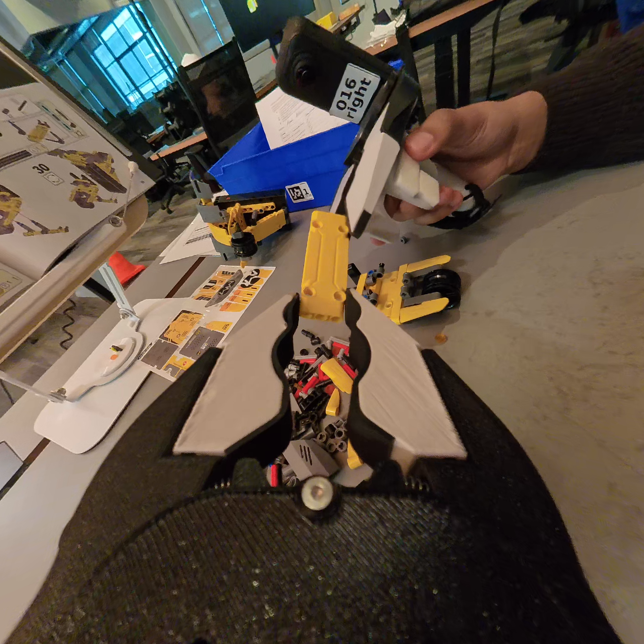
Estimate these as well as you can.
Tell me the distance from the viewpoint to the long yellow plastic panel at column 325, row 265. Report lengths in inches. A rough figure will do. Roughly 6 in.
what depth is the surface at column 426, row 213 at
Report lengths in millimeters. Roughly 232 mm.
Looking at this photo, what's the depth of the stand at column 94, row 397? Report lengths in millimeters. Roughly 344 mm.
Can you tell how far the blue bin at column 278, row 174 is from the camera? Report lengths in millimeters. Roughly 410 mm.
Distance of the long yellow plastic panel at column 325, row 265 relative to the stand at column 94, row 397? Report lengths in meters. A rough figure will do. Roughly 0.37 m.
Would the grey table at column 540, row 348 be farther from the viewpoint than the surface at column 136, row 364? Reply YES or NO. NO.
